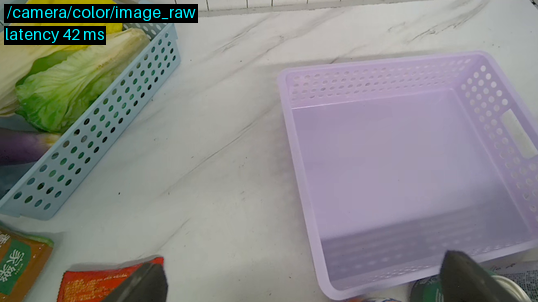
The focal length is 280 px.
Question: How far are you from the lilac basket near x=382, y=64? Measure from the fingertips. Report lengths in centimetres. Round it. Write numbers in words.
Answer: thirty-five centimetres

